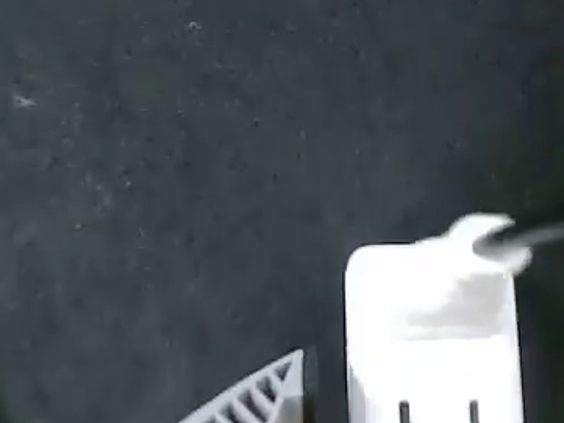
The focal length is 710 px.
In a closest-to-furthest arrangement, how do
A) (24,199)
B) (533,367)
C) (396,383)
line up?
(396,383) → (533,367) → (24,199)

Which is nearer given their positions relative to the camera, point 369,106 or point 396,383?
point 396,383

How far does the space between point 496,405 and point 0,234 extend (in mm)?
107

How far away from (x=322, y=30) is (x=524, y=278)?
68 millimetres

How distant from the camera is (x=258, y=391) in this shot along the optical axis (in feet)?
0.370

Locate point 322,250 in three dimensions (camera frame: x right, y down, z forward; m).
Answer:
(0.008, 0.008, 0.146)

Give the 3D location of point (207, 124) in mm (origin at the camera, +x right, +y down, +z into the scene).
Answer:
(-16, -19, 155)

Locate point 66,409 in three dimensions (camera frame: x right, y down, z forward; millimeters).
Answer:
(-43, 40, 146)

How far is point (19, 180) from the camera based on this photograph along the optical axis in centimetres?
15.8

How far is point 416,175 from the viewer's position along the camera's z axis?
147 millimetres

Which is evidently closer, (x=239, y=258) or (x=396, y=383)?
(x=396, y=383)

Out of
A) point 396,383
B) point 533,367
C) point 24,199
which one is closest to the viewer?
point 396,383

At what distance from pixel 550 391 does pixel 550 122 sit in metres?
0.056

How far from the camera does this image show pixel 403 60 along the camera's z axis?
15.3cm

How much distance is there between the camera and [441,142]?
0.148m

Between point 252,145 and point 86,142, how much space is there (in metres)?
0.035

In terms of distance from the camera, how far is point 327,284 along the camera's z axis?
0.474ft

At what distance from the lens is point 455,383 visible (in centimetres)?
11.2

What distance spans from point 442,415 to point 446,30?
84 mm

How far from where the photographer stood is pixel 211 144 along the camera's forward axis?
154 mm

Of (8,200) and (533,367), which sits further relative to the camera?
(8,200)

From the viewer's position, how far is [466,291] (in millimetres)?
115

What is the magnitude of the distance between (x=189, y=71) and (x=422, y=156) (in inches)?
2.11
